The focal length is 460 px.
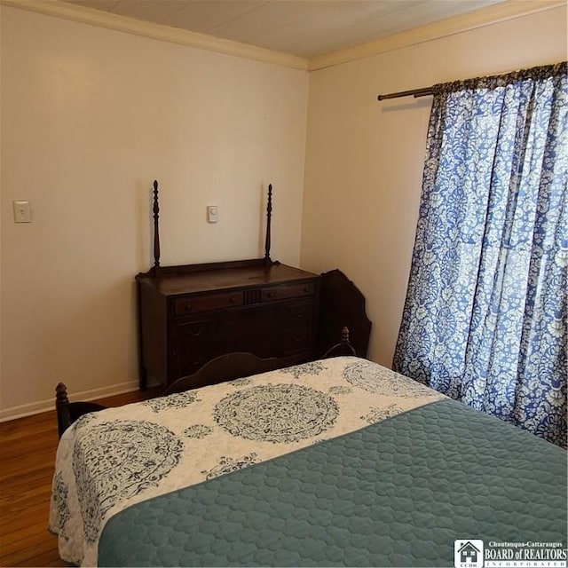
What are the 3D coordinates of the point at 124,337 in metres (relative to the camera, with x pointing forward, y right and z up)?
(3.04, -1.05, -0.35)

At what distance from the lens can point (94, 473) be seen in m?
1.29

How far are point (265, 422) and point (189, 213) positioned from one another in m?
1.87

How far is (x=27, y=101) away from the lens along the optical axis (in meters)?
2.45

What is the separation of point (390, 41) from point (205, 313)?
1979mm

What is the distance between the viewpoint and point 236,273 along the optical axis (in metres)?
3.18

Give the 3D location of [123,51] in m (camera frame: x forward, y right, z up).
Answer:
(2.67, -0.93, 1.35)

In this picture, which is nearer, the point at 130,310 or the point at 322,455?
the point at 322,455

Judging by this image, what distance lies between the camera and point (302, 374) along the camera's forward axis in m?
1.96

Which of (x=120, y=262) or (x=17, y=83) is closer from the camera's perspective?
(x=17, y=83)

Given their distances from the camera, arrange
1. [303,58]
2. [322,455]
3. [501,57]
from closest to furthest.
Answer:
[322,455] → [501,57] → [303,58]

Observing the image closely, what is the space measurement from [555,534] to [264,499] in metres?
0.73

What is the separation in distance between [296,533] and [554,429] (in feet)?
5.30

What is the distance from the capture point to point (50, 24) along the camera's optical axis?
2.44m

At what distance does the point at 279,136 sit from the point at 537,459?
105 inches

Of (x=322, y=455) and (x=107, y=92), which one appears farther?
(x=107, y=92)

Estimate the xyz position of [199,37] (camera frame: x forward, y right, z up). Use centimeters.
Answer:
(286, -53, 153)

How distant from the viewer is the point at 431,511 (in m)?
1.19

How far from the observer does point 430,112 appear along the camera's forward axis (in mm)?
2576

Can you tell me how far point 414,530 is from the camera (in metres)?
1.13

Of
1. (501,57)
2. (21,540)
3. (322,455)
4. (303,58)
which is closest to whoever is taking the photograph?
(322,455)

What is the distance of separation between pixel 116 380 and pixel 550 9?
10.3 feet

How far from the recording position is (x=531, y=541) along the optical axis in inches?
44.0
